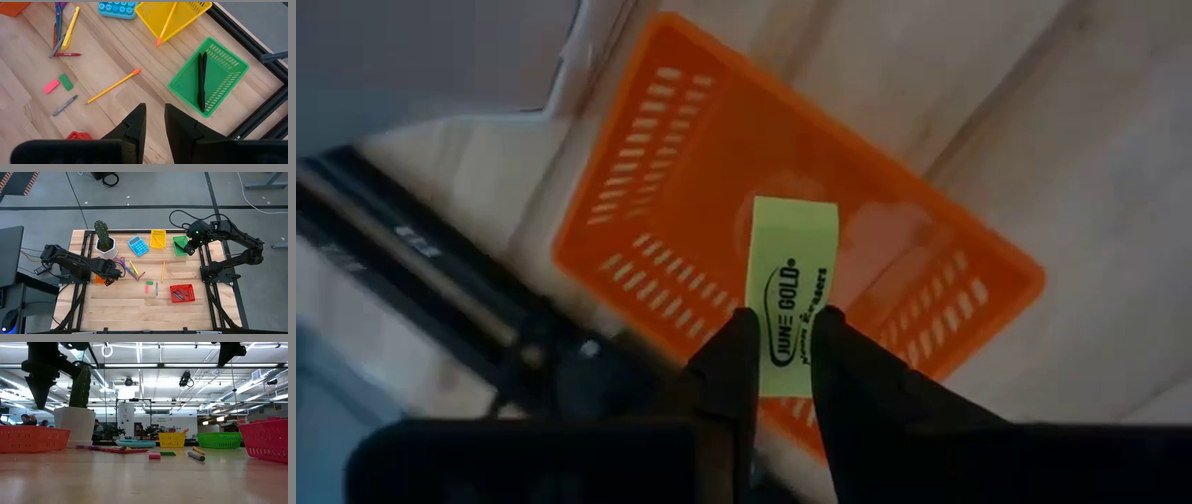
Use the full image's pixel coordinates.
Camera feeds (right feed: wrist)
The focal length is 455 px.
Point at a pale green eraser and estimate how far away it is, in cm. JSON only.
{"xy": [792, 298], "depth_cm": 10.3}
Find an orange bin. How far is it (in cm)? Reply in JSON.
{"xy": [670, 167], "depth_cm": 21.3}
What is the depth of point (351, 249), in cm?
28.6
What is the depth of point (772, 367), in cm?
10.7
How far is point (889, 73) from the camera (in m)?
0.181
